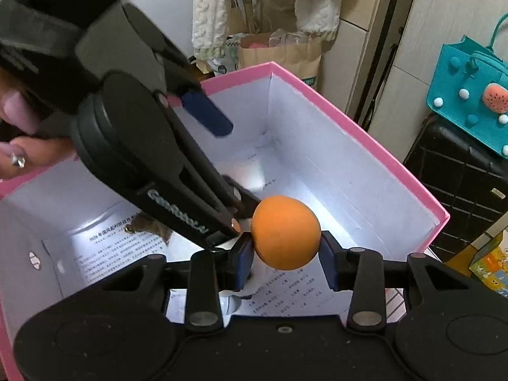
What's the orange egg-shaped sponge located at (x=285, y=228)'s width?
I'd say 3.5 centimeters.

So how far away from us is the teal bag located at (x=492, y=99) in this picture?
Around 47.7 centimeters.

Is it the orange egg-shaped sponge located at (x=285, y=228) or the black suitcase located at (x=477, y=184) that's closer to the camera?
Should be the orange egg-shaped sponge.

